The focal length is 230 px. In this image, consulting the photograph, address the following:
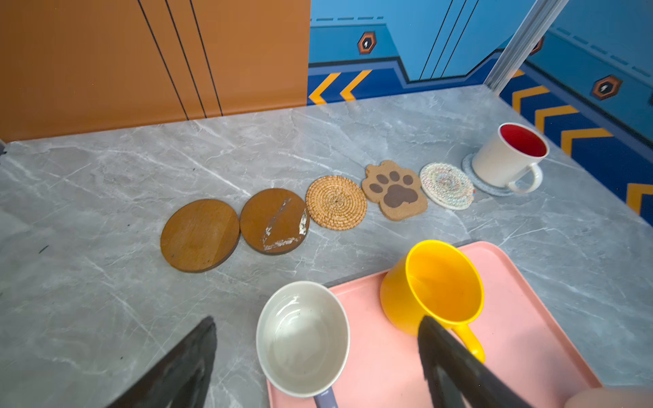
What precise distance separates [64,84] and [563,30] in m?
1.059

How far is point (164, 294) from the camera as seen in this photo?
0.982 ft

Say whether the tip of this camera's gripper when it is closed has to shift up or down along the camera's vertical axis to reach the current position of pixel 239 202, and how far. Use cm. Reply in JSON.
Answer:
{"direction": "up", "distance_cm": 4.6}

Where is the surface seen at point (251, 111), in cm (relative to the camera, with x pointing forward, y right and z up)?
(54.7, -15.9, 19.8)

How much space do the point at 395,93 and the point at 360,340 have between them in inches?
23.11

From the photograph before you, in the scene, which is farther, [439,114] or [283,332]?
[439,114]

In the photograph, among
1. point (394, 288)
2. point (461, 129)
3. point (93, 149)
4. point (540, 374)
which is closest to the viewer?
point (394, 288)

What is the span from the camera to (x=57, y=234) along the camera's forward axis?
1.080 ft

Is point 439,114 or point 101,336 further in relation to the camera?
point 439,114

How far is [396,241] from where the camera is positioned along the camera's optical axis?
1.216 ft

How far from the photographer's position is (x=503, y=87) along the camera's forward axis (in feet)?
2.276

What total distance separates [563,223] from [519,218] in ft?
0.264

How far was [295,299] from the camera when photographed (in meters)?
0.256

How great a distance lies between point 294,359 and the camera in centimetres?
26.5

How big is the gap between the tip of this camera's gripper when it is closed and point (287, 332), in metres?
0.215

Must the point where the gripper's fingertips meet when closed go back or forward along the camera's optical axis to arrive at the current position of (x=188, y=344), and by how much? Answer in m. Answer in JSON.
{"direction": "back", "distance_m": 0.017}

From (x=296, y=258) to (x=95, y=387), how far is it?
0.251 metres

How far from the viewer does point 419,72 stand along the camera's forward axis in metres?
0.612

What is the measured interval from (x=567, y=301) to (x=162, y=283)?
58.1cm

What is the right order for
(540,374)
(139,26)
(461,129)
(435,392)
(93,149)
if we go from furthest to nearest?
(461,129) → (93,149) → (139,26) → (540,374) → (435,392)

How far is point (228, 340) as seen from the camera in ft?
0.911

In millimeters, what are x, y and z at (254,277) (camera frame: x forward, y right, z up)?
(321, -90, -102)

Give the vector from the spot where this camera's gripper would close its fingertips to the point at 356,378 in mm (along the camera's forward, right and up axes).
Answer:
(172, 46, -143)

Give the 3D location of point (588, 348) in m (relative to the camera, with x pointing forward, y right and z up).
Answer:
(0.307, 0.362, -0.186)

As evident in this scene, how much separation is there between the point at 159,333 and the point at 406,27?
683 mm

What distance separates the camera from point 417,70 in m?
0.606

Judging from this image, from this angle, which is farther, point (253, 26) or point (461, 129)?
point (461, 129)
